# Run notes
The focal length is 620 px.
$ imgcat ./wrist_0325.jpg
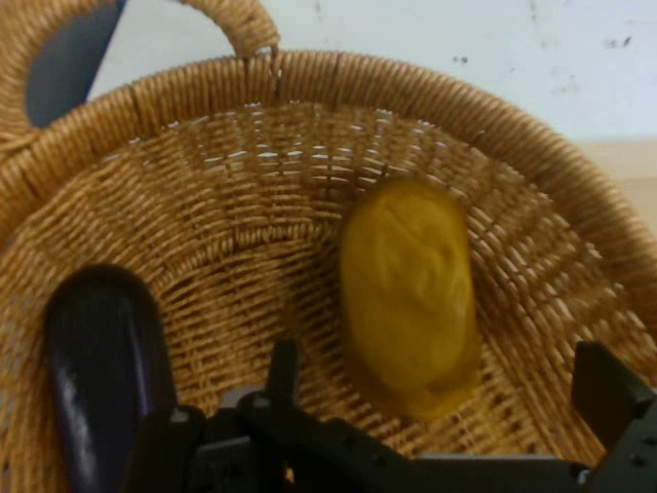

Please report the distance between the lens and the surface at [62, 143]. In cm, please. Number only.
21.7

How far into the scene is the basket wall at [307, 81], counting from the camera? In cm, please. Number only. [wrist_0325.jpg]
22.7

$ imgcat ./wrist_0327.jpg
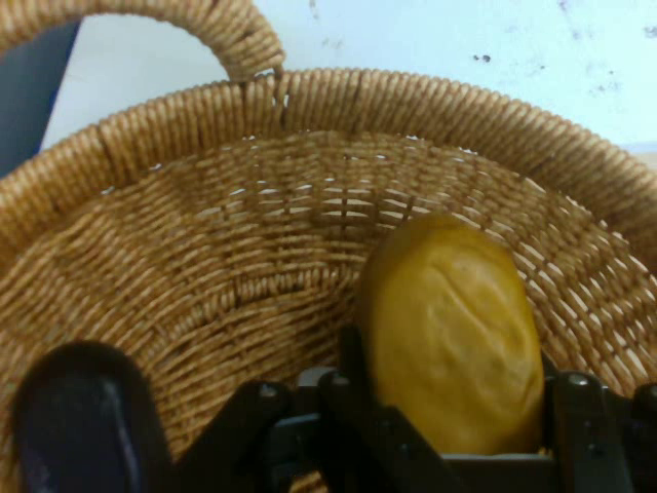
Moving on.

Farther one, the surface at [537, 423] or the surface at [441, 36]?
surface at [441, 36]

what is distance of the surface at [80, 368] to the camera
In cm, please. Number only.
19.0

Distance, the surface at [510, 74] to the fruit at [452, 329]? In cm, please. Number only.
17.0

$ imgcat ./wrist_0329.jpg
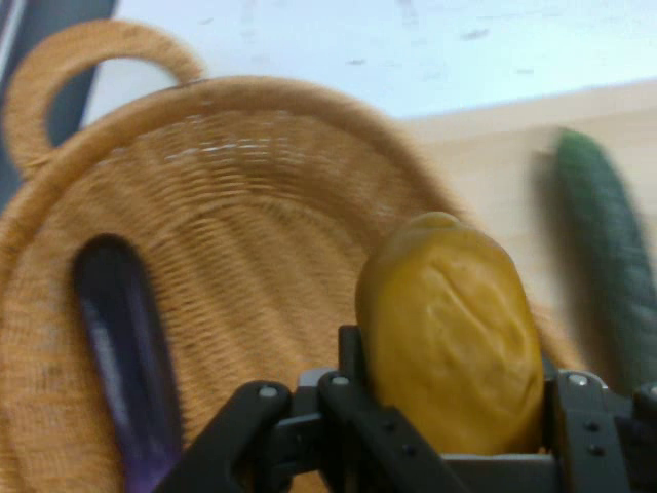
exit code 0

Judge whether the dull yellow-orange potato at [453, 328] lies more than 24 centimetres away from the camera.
No.

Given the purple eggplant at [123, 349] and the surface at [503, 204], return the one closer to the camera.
purple eggplant at [123, 349]

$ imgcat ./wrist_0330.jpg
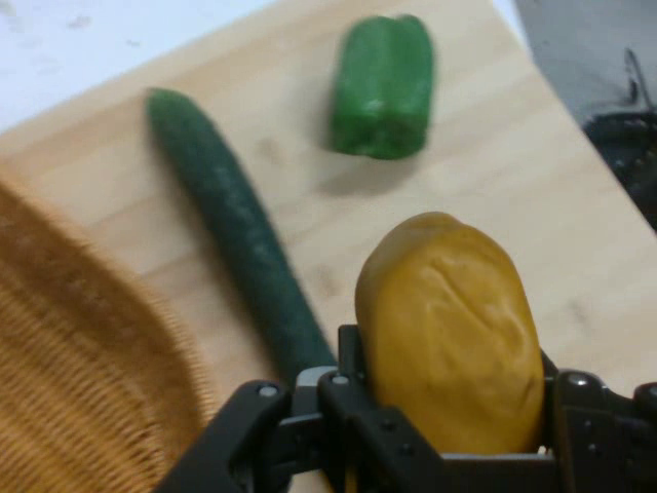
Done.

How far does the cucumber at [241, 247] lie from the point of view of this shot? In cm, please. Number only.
38.2

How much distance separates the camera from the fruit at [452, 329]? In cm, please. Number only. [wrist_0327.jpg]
14.2

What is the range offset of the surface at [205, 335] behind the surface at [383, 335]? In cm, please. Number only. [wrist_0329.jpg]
22.5

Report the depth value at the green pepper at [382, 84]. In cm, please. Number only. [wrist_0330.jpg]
37.5

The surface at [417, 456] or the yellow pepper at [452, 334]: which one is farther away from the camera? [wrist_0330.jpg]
yellow pepper at [452, 334]

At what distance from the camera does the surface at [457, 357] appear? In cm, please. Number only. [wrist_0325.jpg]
20.4

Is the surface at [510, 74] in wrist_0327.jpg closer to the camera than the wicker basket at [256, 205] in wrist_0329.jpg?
Yes.

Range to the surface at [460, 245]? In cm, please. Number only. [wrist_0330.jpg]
15.4

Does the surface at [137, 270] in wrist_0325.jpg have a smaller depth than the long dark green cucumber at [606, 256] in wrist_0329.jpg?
Yes.

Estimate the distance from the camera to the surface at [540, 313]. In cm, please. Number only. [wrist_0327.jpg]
21.7

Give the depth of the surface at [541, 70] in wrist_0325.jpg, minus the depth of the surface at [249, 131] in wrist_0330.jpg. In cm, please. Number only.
-11.0

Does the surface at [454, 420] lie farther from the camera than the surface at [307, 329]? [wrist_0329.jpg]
No.

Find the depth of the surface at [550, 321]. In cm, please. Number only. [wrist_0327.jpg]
21.6

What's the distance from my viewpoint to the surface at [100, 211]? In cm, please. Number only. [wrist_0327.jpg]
19.0

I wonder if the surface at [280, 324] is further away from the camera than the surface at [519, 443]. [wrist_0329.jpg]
Yes.

